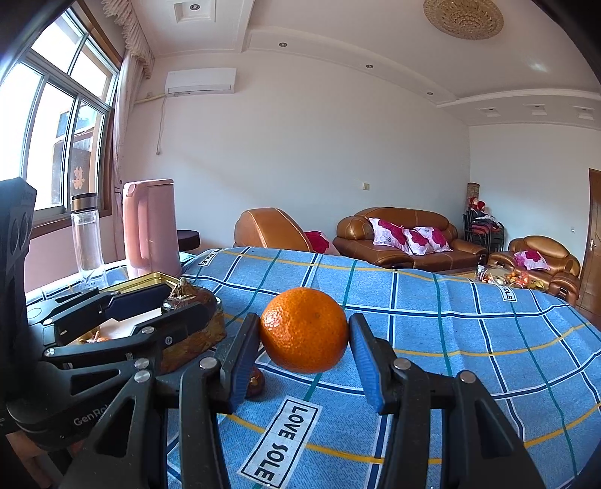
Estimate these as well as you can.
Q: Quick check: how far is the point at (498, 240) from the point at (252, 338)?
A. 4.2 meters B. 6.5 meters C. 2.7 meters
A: A. 4.2 meters
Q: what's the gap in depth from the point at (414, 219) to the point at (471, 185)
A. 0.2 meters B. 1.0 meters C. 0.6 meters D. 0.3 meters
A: C. 0.6 meters
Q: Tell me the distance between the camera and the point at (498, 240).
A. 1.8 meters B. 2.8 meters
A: B. 2.8 meters
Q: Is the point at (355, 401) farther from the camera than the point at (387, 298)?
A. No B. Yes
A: A. No
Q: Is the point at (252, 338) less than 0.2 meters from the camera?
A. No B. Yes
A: B. Yes
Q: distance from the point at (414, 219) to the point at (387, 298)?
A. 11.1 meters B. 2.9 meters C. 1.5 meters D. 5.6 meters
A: B. 2.9 meters
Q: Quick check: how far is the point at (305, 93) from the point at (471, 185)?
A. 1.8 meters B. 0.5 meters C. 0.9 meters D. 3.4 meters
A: D. 3.4 meters
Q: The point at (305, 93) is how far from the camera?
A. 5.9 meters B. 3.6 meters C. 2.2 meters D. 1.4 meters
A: C. 2.2 meters
